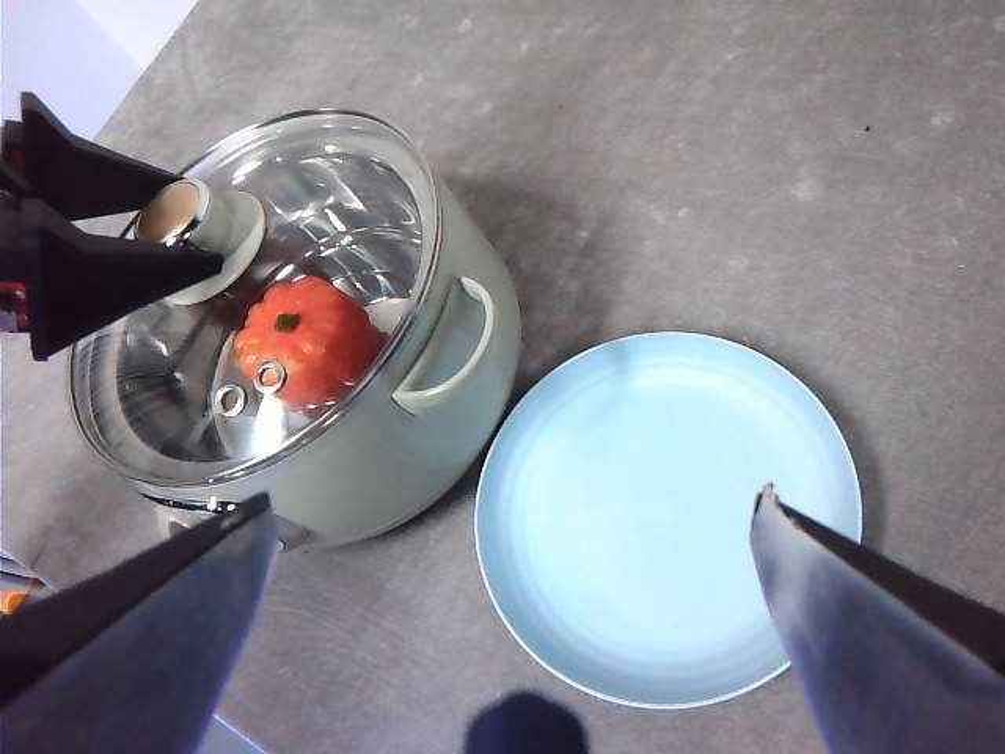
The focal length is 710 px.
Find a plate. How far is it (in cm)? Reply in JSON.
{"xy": [669, 519], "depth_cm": 38.5}
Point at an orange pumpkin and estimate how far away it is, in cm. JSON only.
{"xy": [306, 338], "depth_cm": 40.0}
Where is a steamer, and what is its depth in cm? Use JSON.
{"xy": [423, 456], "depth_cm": 38.0}
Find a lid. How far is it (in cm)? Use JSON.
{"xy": [338, 187], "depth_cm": 45.4}
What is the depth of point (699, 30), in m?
0.54
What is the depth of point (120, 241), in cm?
30.9
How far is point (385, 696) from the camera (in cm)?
40.5
